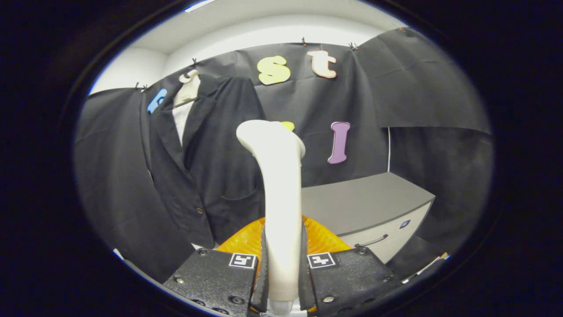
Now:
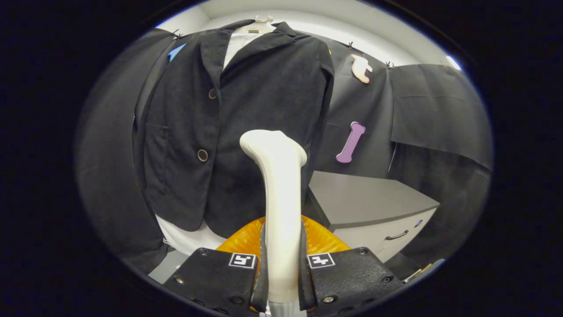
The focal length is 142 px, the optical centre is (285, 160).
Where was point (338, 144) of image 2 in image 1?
[326, 147]
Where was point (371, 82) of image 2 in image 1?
[340, 73]
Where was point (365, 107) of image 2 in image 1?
[342, 101]
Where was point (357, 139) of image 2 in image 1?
[345, 137]
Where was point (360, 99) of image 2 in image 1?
[333, 97]
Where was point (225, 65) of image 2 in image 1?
[182, 148]
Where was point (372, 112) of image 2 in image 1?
[352, 102]
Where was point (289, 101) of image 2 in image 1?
[230, 165]
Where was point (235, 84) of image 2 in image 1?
[194, 164]
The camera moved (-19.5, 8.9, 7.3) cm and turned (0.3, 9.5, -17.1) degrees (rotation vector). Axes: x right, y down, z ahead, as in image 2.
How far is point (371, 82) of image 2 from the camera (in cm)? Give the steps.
Match in image 1: (340, 73)
Lens distortion: too large to triangulate
Depth by eye ≈ 69.1 cm
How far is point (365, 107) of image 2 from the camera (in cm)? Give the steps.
Match in image 1: (342, 101)
Lens distortion: too large to triangulate
Depth by eye ≈ 74.3 cm
